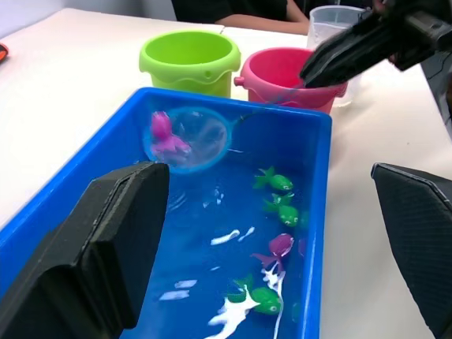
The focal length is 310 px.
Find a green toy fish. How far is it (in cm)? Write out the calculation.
Pixel: (288, 214)
Endpoints: (268, 211), (296, 209)
Span in pixels = √((296 − 268)² + (211 − 209)²) = 28 px
Actual span ≈ 2.3 cm
Distance = focal length × actual span ÷ span in pixels = 310 × 2.3 ÷ 28 = 25.5 cm
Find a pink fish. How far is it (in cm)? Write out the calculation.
Pixel: (279, 246)
Endpoints: (263, 265), (293, 243)
Span in pixels = √((293 − 263)² + (265 − 243)²) = 37 px
Actual span ≈ 2.9 cm
Distance = focal length × actual span ÷ span in pixels = 310 × 2.9 ÷ 37 = 24.3 cm
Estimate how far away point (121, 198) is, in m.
0.065
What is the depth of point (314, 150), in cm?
25.6
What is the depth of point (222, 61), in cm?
31.1
